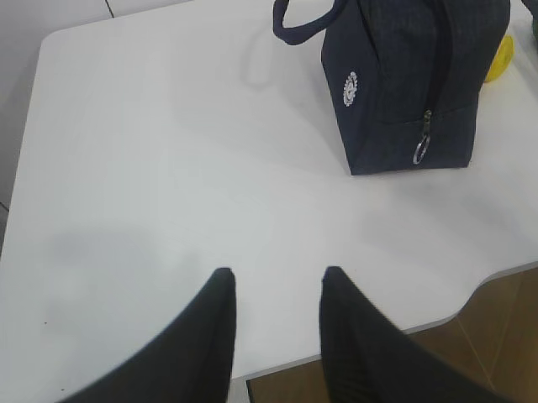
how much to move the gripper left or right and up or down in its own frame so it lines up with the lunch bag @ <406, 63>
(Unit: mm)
110 right and 48 up
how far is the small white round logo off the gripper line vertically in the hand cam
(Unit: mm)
23 up
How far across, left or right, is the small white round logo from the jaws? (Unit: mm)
80 right
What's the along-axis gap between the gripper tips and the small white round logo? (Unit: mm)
336
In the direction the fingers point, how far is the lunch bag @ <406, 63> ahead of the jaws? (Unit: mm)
264
